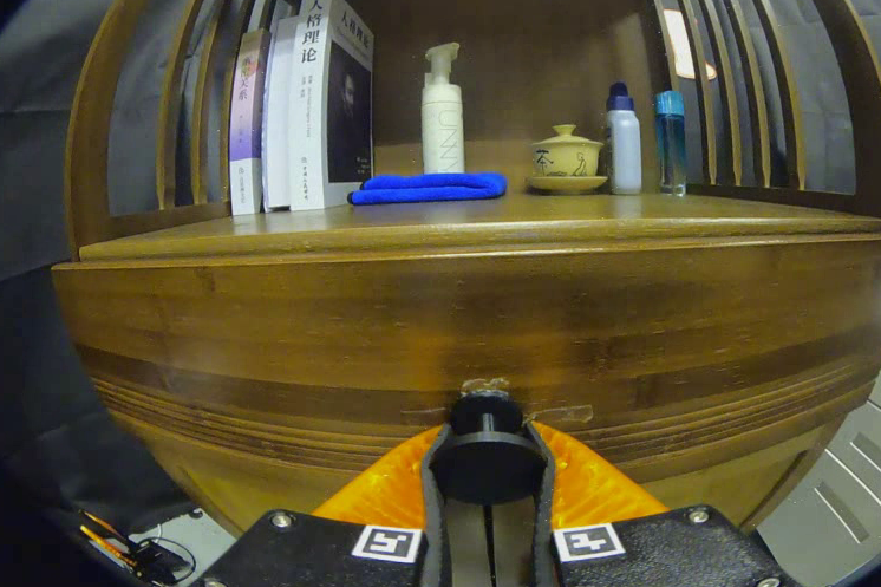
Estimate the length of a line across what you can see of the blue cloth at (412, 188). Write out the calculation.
Real size ≈ 13.7 cm
Opposite edges: (355, 191), (505, 184)
Size in pixels = √((505 − 355)² + (191 − 184)²) = 150 px
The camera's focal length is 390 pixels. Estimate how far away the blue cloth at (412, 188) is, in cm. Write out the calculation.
Distance = focal length × real size ÷ size in pixels = 390 × 13.7 ÷ 150 = 35.6 cm
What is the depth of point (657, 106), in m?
0.386
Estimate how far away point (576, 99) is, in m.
0.459
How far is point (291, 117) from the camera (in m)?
0.295
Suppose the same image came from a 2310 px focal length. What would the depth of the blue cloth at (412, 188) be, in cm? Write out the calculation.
Distance = focal length × real size ÷ size in pixels = 2310 × 13.7 ÷ 150 = 211.0 cm
